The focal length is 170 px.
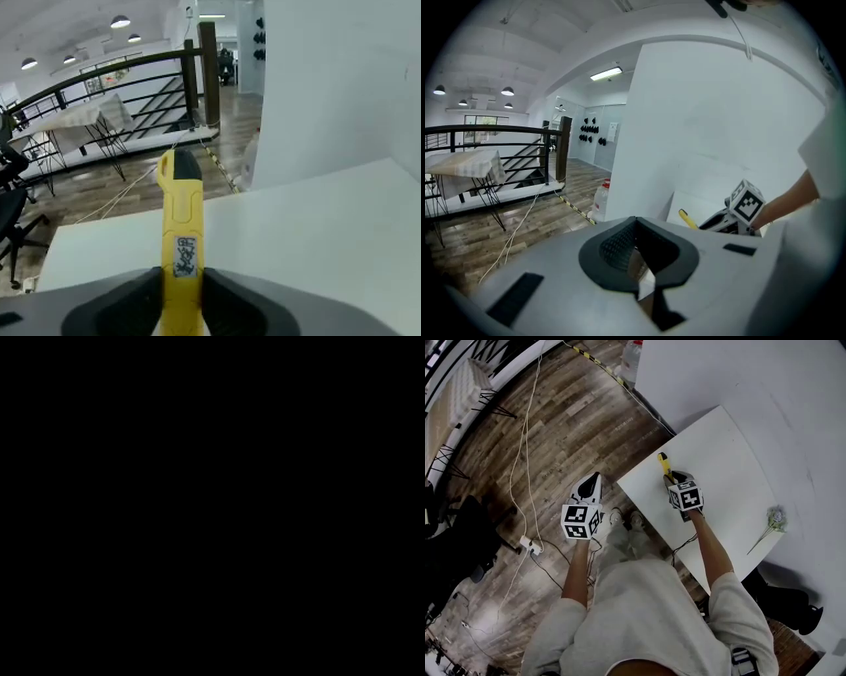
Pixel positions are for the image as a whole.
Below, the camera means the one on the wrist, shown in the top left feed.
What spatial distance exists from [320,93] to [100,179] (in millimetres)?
1921

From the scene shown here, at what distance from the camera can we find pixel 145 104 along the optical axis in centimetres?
198.8

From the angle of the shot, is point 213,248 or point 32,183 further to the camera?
point 32,183

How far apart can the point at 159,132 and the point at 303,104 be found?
78.66 inches

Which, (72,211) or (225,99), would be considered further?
(225,99)

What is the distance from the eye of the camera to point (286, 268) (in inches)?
5.19

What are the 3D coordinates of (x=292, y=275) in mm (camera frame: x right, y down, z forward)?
(76, 92, 126)

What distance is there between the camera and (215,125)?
2.120 meters

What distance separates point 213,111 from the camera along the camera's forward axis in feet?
6.571

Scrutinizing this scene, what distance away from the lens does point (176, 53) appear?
1527mm

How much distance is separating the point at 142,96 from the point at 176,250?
6.840 ft

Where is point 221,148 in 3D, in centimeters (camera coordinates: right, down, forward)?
(13.7, -23.2, 196.3)

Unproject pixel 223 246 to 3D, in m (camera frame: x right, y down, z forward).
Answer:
(0.014, 0.076, 0.154)

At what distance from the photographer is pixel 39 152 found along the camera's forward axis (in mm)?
1718

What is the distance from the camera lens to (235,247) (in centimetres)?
15.2

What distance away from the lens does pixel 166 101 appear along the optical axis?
207.3cm

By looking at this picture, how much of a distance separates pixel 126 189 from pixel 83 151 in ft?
3.379

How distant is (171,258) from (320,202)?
0.654 feet

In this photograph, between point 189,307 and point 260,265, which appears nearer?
point 189,307

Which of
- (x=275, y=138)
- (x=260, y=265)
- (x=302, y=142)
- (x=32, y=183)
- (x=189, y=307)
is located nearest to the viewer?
(x=189, y=307)

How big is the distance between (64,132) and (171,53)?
1.405 meters

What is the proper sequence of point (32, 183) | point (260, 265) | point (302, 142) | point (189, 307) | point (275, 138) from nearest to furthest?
point (189, 307)
point (260, 265)
point (302, 142)
point (275, 138)
point (32, 183)

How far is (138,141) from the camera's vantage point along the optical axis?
2.047 meters
